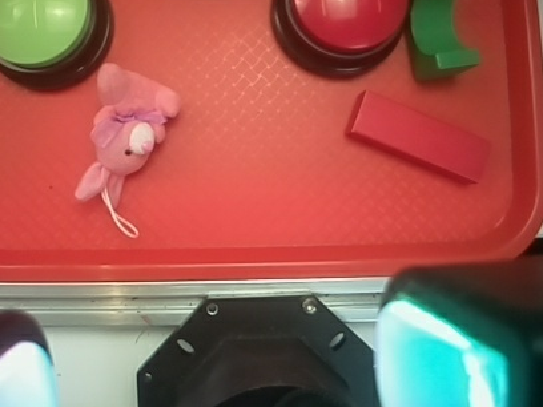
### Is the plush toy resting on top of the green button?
No, it's lying on the tray.

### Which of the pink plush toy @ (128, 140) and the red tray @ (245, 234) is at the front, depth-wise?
The pink plush toy.

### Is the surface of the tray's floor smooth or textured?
Textured

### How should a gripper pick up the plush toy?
Close gently around its soft body and lift without pulling on the thin loop.

